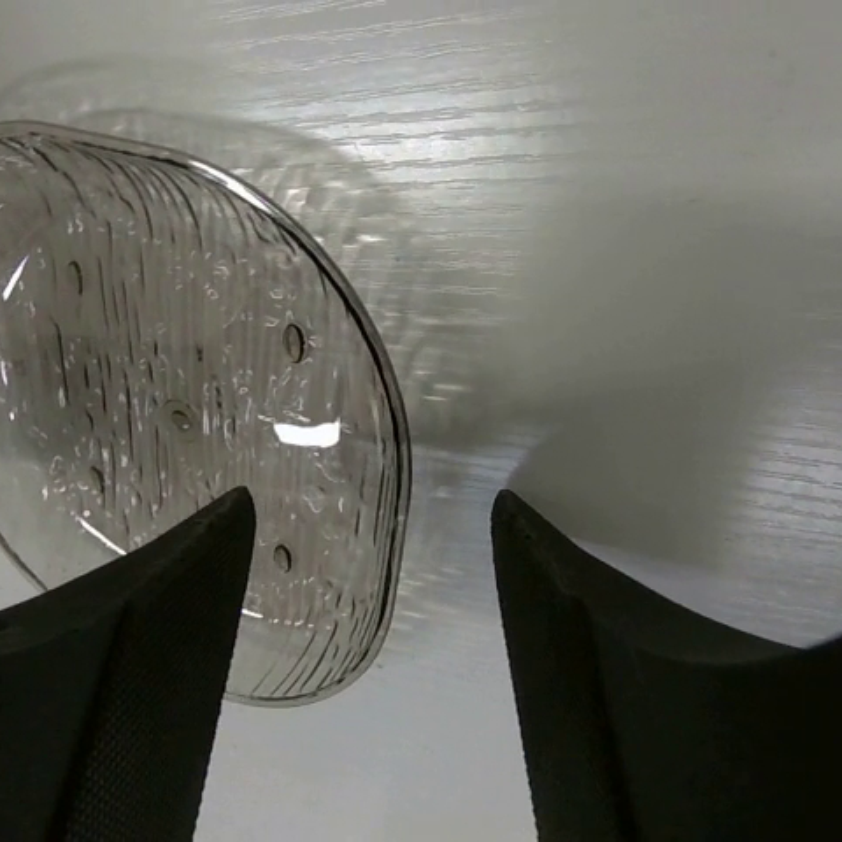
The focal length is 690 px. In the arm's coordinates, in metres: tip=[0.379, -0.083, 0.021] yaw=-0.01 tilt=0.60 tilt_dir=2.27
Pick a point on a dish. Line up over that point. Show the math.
Dish: at (139, 351)
Spot straight below the gripper: (391, 483)
Error right in the image ≈ -0.071 m
Error up in the image ≈ 0.020 m
Image right, in the arm's axes = (cos(yaw), sin(yaw)) = (cos(-0.01), sin(-0.01)) = (1.000, -0.010)
Image up, in the arm's axes = (-sin(yaw), cos(yaw)) = (0.010, 1.000)
Move = error right * image right + error up * image up = -0.071 * (1.000, -0.010) + 0.020 * (0.010, 1.000) = (-0.071, 0.021) m
New position = tip + move = (0.379, -0.083) + (-0.071, 0.021) = (0.308, -0.062) m
Length of the move = sqrt((-0.071)^2 + 0.021^2) = 0.074 m
Lined up before moving (within 0.02 m)? 0.074 >= 0.02, so no
